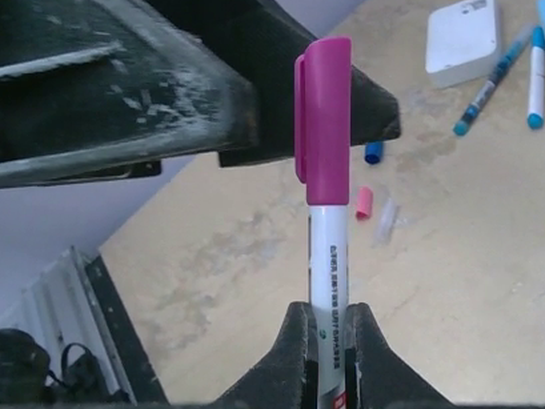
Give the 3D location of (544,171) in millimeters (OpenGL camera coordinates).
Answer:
(210, 26, -427)

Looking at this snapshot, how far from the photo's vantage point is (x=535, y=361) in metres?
0.344

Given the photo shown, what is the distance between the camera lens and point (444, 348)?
1.267 ft

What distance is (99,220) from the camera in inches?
29.47

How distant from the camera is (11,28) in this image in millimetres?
150

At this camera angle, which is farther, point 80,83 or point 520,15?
point 520,15

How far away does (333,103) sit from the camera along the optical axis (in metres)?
0.140

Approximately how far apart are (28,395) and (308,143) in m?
0.384

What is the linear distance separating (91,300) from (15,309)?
0.427 ft

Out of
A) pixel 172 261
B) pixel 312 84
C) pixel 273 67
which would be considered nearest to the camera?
pixel 312 84

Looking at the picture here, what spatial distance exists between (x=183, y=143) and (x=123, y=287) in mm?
554

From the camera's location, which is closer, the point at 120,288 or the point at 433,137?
the point at 433,137

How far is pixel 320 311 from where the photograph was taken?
0.426ft

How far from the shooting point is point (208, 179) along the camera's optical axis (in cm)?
68.9

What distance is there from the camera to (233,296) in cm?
54.2

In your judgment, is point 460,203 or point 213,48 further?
point 460,203

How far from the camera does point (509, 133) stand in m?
0.469

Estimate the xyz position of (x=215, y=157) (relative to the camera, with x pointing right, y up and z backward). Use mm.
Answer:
(-66, 56, -712)

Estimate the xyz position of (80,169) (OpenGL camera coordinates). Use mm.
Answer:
(-45, 8, -145)

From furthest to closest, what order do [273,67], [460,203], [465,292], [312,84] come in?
[460,203], [465,292], [273,67], [312,84]

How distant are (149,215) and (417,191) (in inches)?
13.86

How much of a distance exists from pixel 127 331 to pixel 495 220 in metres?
0.379

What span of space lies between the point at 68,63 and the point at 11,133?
0.027 m
